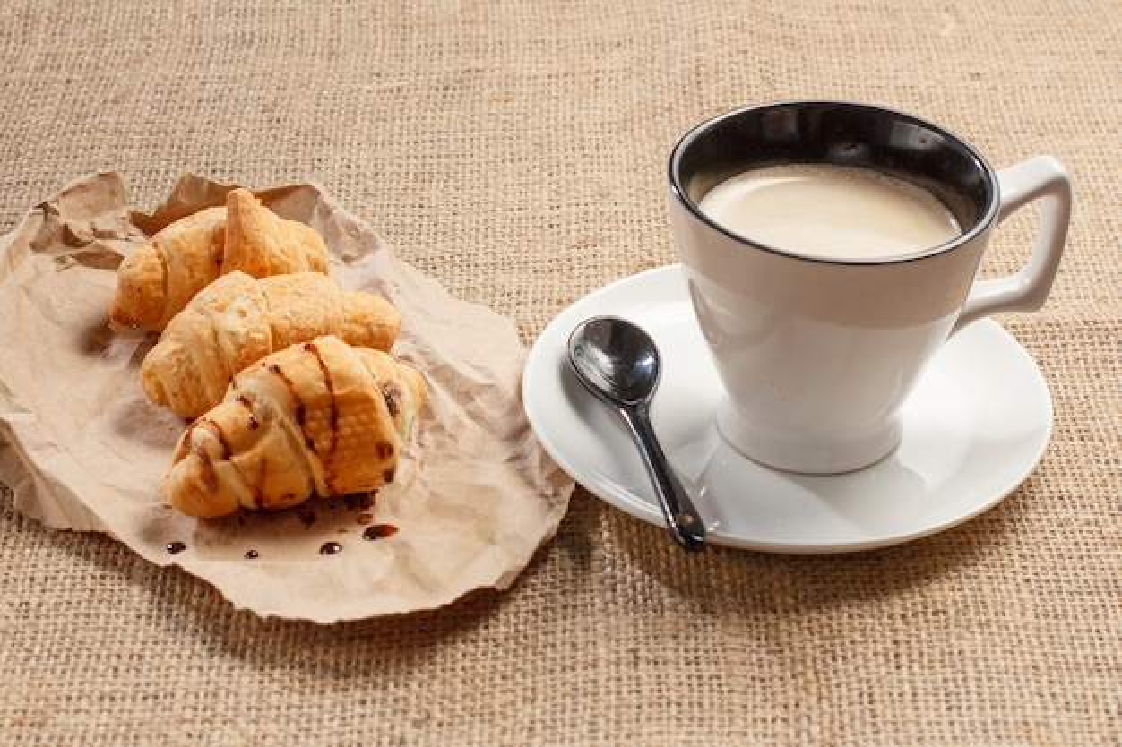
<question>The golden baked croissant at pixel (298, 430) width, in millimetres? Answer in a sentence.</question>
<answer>The width across the golden baked croissant at pixel (298, 430) works out to 41 mm.</answer>
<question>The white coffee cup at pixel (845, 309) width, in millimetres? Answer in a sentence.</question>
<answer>The width across the white coffee cup at pixel (845, 309) works out to 88 mm.</answer>
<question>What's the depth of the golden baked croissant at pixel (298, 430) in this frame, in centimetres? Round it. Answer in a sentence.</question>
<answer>In this image, the depth of the golden baked croissant at pixel (298, 430) is roughly 57 cm.</answer>
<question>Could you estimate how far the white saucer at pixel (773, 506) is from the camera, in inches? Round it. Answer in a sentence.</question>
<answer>The camera sees the white saucer at pixel (773, 506) at a depth of 22 in.</answer>
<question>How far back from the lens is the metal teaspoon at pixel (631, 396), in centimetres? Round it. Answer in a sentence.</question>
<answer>The camera sees the metal teaspoon at pixel (631, 396) at a depth of 61 cm.</answer>
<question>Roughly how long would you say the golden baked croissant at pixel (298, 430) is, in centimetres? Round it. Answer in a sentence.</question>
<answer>A ruler laid along the golden baked croissant at pixel (298, 430) would read about 8 cm.</answer>
